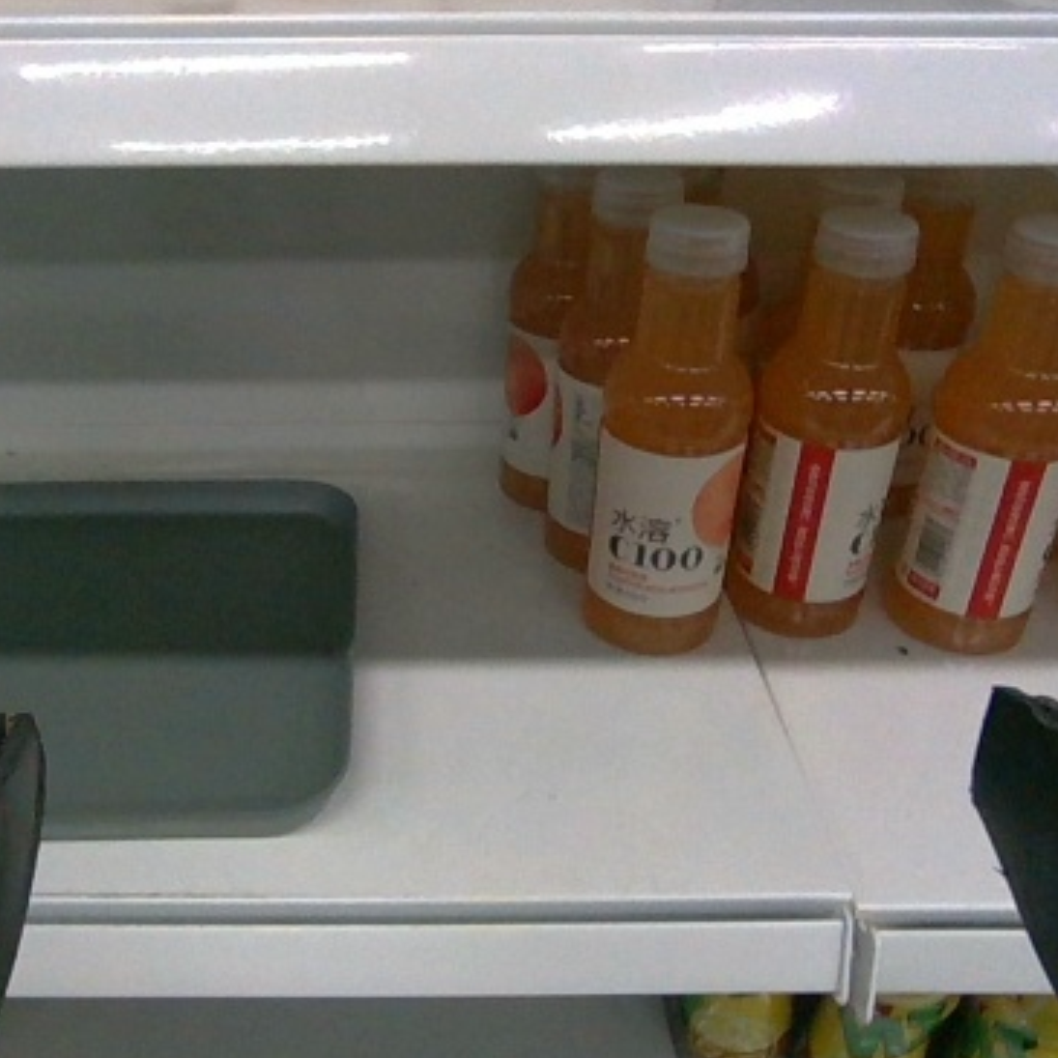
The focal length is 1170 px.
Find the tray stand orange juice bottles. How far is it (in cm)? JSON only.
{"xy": [668, 465], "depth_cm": 49.5}
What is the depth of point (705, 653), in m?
0.54
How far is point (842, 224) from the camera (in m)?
0.47
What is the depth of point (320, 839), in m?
0.43
